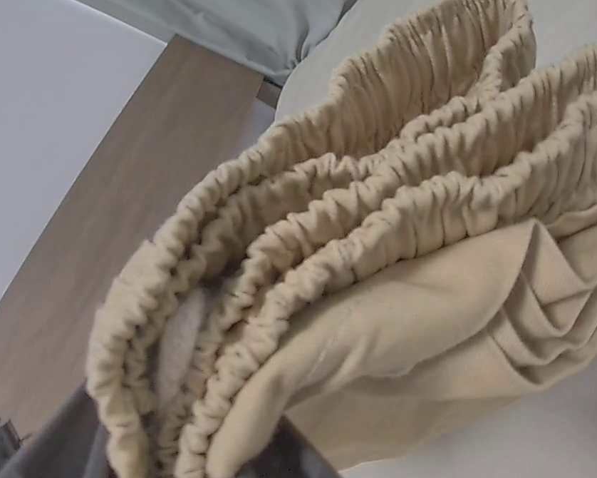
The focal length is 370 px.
Point [132, 59] is at a depth of 115.7 cm.
Point [13, 156] appears at a camera distance of 85.6 cm.
The depth of point [291, 6] is 109.4 cm.
From where the picture was taken, point [141, 152] is about 103.4 cm away.
The distance between the lens and point [4, 101] is 86.7 cm.
Point [313, 26] lies at roughly 115.9 cm from the camera.
